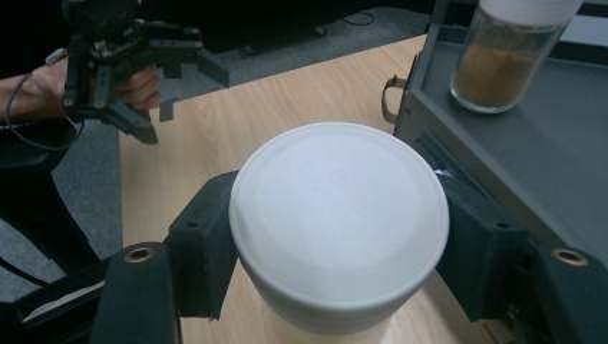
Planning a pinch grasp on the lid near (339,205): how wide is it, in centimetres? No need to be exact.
6
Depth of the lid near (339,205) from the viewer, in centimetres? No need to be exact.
8
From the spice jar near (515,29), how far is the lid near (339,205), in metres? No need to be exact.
0.24
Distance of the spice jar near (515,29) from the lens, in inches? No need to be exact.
9
